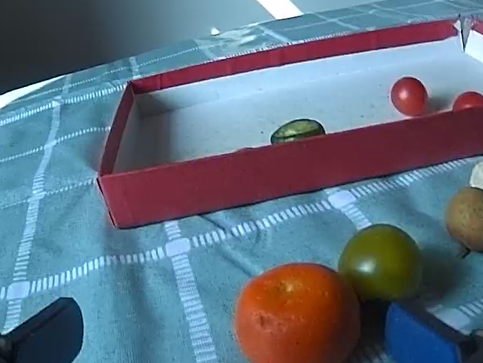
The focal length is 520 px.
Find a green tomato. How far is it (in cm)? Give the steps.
Location: (380, 262)
Endpoints: (338, 262), (422, 262)
Apparent size = 422 - 338 = 84 px
Actual size: about 3.2 cm
Depth = focal length * actual size / apparent size = 520 * 3.2 / 84 = 19.8 cm
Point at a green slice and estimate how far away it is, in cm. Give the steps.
Location: (297, 131)
Endpoints: (271, 134), (321, 125)
Apparent size = sqrt((321 - 271)^2 + (134 - 125)^2) = 51 px
Actual size: about 2.9 cm
Depth = focal length * actual size / apparent size = 520 * 2.9 / 51 = 29.6 cm
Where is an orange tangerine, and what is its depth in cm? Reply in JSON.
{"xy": [297, 319], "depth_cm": 16.2}
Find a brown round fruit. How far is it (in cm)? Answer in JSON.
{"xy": [477, 217], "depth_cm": 20.1}
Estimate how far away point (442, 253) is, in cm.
21.6
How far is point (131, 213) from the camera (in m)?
0.277
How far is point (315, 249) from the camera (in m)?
0.238
